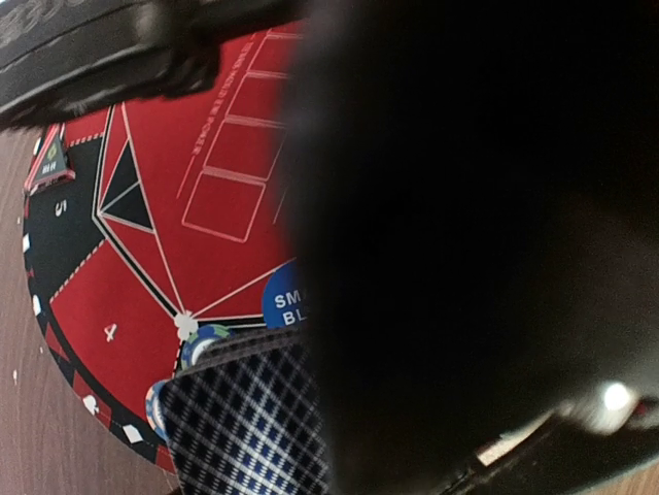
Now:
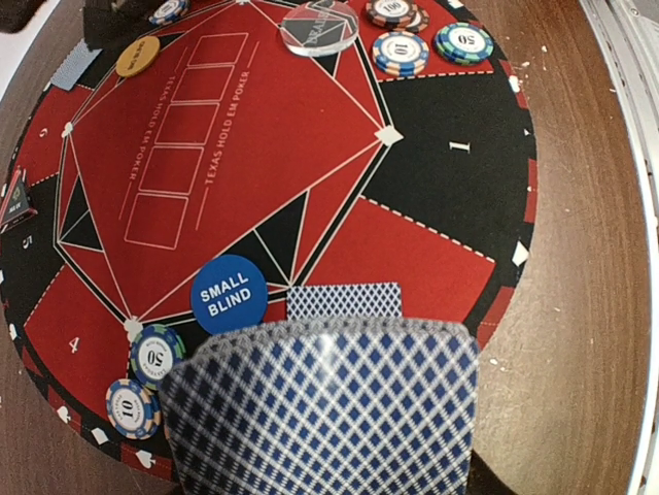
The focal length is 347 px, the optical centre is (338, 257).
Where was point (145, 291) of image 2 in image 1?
[204, 285]
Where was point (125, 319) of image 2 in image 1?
[176, 313]
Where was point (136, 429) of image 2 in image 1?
hidden
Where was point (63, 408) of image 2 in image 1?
[90, 398]
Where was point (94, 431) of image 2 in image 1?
[126, 428]
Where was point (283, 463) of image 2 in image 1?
moved
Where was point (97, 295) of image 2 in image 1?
[143, 281]
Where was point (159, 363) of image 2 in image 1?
hidden
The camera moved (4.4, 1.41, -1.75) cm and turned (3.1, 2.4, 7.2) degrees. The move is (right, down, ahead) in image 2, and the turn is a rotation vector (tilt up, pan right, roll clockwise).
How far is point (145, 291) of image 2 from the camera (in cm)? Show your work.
In image 1: (204, 285)
Lens distortion: too large to triangulate
Depth ≈ 20.1 cm
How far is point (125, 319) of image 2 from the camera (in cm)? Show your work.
In image 1: (176, 313)
Lens distortion: too large to triangulate
Depth ≈ 19.8 cm
